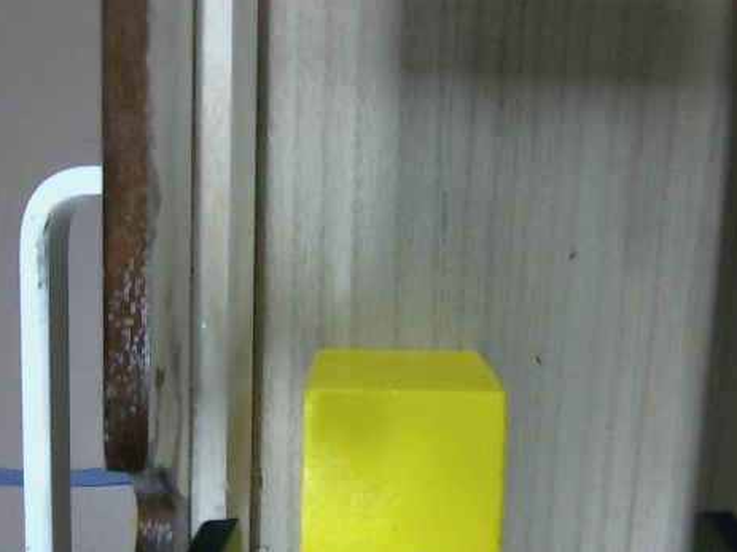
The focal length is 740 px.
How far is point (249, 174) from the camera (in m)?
0.196
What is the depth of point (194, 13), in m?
0.165
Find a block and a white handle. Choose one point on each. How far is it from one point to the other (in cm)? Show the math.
Block: pixel (403, 427), depth ≈ 17.1 cm
White handle: pixel (53, 204), depth ≈ 17.8 cm
Gap in the image plane ≈ 9.9 cm
Depth gap = 17.8 − 17.1 = 0.7 cm
Straight-line distance = √(gap in the image plane² + depth gap²) = √(9.9² + 0.7²) = 9.9 cm
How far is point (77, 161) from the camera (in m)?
0.327
